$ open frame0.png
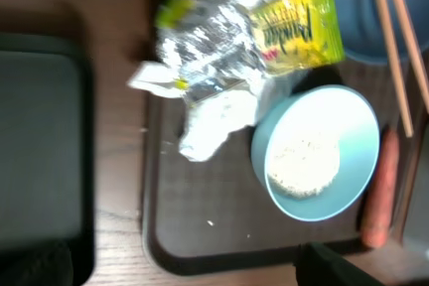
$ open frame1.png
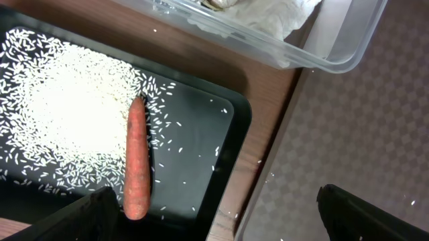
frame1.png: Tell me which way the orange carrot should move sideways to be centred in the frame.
right

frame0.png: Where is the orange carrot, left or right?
right

